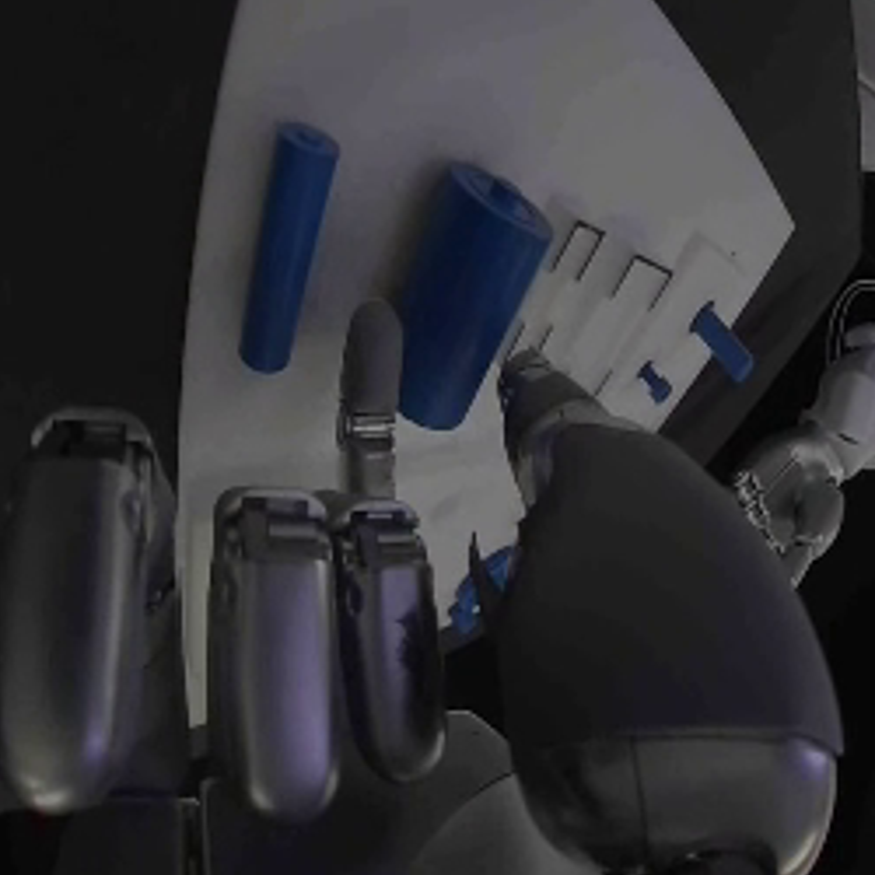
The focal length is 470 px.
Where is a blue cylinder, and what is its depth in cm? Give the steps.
Position in the image: (484, 250)
Edge pixels: (410, 276), (510, 326)
Apparent size = sqrt((510 - 410)^2 + (326 - 276)^2) = 112 px
Actual size ≈ 2.9 cm
Distance = focal length * actual size / apparent size = 470 * 2.9 / 112 = 12.2 cm
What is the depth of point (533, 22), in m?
0.10
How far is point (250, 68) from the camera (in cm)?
7.7
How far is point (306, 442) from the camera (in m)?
0.15
